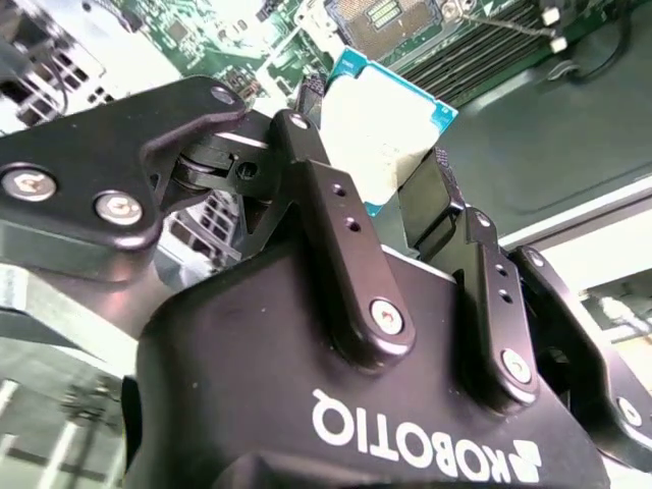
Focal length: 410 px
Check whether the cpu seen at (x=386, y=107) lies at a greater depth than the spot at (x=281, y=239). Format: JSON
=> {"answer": true}
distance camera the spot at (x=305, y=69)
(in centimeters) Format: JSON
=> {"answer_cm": 29.2}
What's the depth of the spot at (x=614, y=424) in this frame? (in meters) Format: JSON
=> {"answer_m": 0.075}
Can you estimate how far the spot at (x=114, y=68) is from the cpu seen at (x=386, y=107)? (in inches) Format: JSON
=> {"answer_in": 10.8}
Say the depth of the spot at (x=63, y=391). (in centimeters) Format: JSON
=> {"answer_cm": 247.5}
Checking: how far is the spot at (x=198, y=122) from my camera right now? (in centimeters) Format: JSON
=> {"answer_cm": 8.5}
